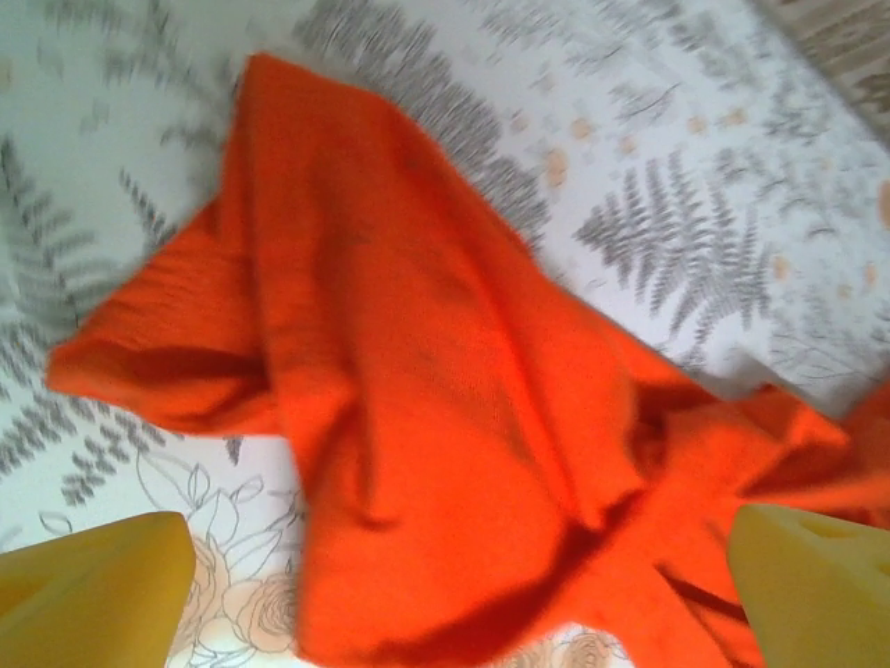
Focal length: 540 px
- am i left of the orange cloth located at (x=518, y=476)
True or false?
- True.
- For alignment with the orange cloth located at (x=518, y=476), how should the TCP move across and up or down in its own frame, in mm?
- Right: 22 mm; down: 59 mm.
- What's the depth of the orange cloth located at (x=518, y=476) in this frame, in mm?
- 195 mm.
